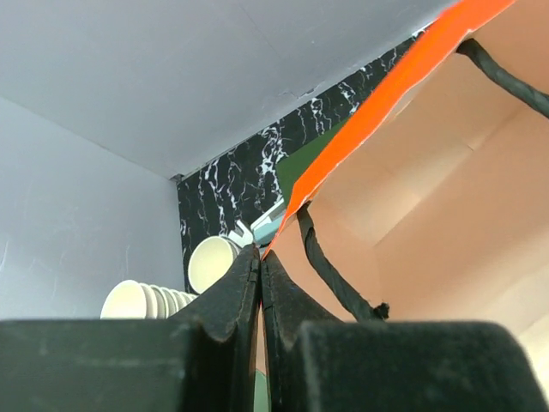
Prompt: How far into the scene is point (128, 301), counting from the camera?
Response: 45 cm

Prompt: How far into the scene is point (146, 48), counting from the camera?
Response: 60 cm

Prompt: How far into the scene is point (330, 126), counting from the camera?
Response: 68 cm

